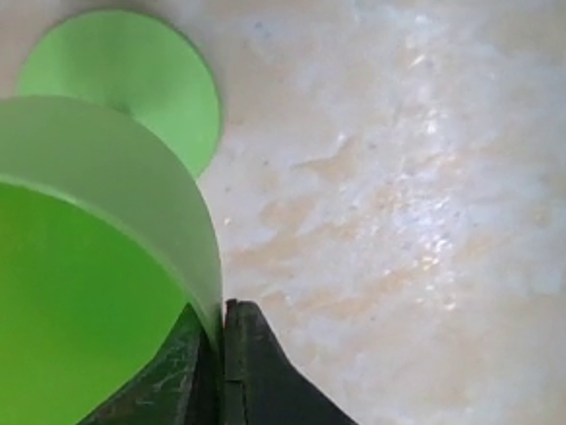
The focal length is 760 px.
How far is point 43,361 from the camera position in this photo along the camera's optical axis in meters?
0.179

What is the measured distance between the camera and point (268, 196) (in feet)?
0.975

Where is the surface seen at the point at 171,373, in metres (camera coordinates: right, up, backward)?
(-0.015, -0.022, -0.103)

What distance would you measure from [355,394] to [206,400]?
247 millimetres

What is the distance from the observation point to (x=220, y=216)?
29.9 centimetres

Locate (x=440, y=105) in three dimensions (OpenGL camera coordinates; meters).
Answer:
(0.059, 0.040, -0.287)

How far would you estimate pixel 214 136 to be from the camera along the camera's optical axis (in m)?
0.281

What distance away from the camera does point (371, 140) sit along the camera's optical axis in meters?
0.290

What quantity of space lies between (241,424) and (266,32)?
20.6 cm

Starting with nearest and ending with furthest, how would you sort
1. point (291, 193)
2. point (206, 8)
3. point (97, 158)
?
1. point (97, 158)
2. point (206, 8)
3. point (291, 193)

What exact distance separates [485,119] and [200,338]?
0.200 metres

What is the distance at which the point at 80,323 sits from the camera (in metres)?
0.187

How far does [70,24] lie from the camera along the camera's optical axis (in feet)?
0.871

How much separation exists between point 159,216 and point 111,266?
6.5 centimetres

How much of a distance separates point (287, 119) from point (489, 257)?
0.100 metres

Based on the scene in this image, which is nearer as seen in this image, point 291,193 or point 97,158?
point 97,158

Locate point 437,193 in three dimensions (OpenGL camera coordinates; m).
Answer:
(0.060, 0.008, -0.299)

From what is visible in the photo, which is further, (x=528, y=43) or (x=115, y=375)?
(x=528, y=43)

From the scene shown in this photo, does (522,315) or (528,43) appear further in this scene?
(522,315)

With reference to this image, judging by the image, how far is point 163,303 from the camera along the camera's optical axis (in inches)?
7.25

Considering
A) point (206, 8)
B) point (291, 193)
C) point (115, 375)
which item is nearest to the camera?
point (115, 375)

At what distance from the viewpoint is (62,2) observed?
0.267 m
